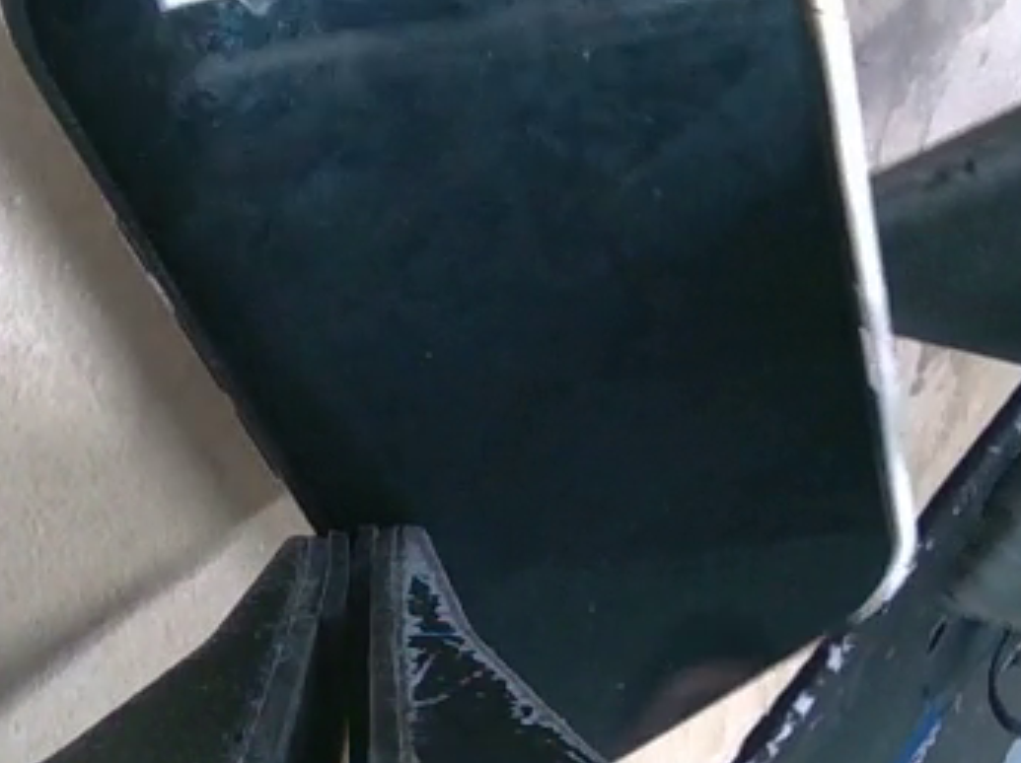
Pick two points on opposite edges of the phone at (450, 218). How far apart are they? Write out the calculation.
Physical size ~ 7.6 cm
Edge pixels: (193, 338), (845, 35)
Apparent size = sqrt((845 - 193)**2 + (338 - 35)**2) = 719 px
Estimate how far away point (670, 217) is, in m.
0.138
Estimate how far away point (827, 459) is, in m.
0.160
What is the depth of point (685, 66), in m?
0.130
